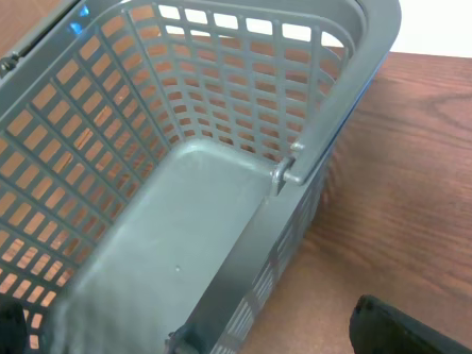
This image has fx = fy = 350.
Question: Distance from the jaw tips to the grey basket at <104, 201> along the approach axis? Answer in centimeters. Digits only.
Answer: 34.0

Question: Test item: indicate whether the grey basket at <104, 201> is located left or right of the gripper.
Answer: left

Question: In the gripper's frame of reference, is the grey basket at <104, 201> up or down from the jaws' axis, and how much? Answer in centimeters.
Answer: 14.3 down

